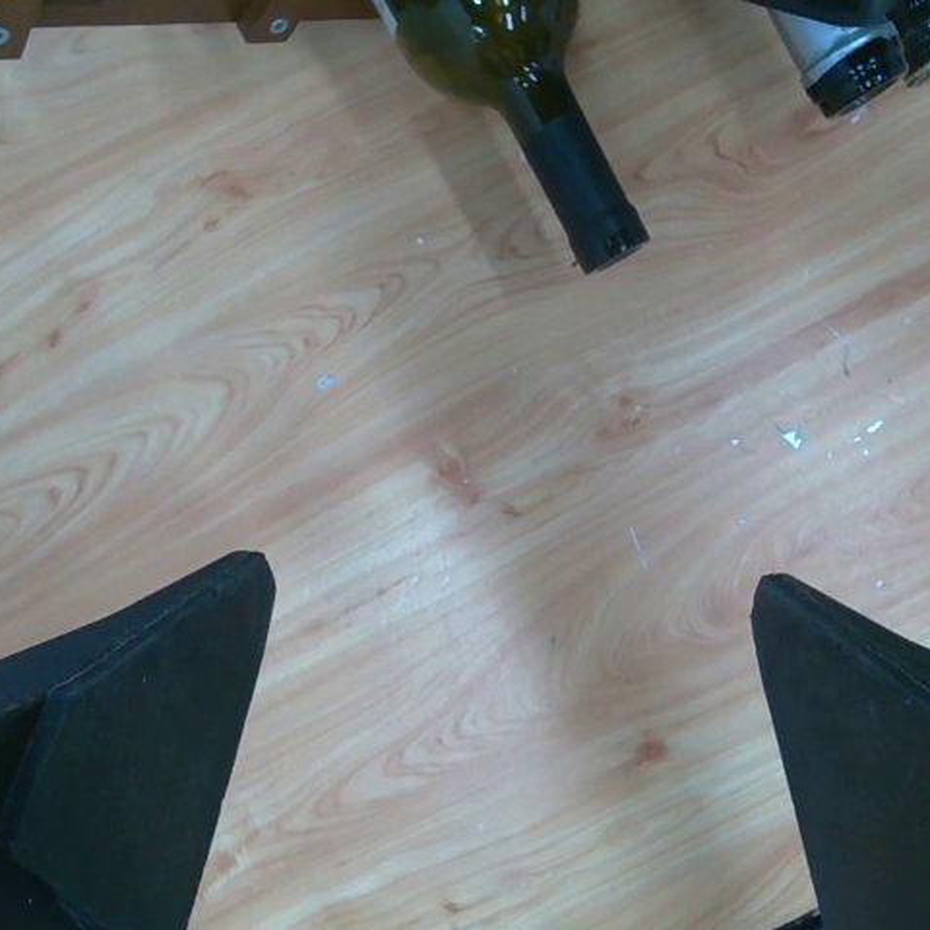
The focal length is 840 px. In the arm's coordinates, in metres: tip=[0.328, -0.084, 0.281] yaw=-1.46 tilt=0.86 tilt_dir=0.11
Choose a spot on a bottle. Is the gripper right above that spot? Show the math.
Bottle: at (483, 47)
Where the gripper would land: (518, 503)
Error right in the image ≈ -0.016 m
Error up in the image ≈ 0.176 m
Image right, in the arm's axes = (cos(yaw), sin(yaw)) = (cos(-1.46), sin(-1.46)) = (0.111, -0.994)
Image up, in the arm's axes = (-sin(yaw), cos(yaw)) = (0.994, 0.111)
Move = error right × image right + error up × image up = -0.016 × (0.111, -0.994) + 0.176 × (0.994, 0.111) = (0.173, 0.035) m
Target = tip + move = (0.328, -0.084) + (0.173, 0.035) = (0.501, -0.049) m
Distance to move = √(0.173² + 0.035²) = 0.177 m
Lined up (within 0.02 m)? 0.177 ≥ 0.02, so no
